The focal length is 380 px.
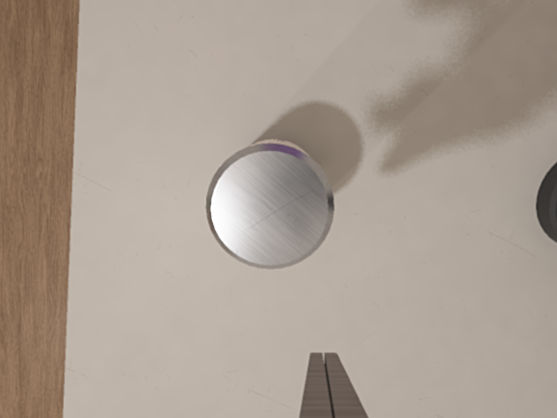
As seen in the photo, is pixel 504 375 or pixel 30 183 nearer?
pixel 504 375

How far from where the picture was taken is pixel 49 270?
3.410 ft

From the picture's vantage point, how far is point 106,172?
32.4 cm

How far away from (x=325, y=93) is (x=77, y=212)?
232mm

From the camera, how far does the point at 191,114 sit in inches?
12.34

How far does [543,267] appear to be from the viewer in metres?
0.336

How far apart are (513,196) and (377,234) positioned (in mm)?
119

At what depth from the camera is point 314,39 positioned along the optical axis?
11.85 inches

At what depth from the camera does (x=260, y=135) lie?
0.316 metres

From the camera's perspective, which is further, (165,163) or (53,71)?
(53,71)

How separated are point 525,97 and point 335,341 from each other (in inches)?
10.33

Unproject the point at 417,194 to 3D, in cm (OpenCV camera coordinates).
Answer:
(11.9, -1.3, 32.4)

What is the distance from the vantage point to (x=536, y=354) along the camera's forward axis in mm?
354

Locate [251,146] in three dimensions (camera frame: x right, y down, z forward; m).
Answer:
(-0.015, -0.034, 0.213)

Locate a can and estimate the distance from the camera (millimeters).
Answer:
(270, 205), 216 millimeters

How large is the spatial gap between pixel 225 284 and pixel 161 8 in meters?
0.231

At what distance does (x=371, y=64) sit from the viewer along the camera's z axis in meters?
0.304

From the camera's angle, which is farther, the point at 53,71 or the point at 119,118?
the point at 53,71
